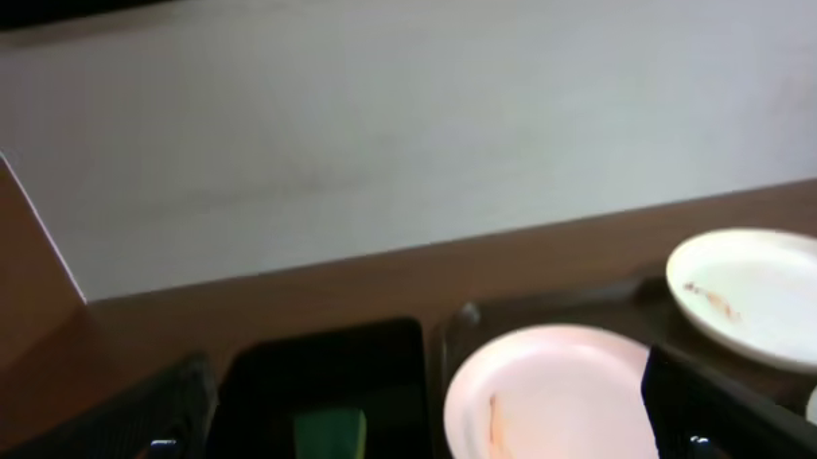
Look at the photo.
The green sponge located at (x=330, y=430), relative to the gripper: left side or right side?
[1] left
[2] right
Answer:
1
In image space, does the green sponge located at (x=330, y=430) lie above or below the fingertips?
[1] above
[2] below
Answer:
2
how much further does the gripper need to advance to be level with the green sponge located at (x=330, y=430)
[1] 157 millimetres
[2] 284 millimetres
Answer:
1
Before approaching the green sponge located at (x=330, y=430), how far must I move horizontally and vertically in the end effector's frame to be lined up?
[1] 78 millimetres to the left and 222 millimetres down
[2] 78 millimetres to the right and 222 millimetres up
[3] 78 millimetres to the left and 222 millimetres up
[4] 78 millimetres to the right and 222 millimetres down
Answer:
1
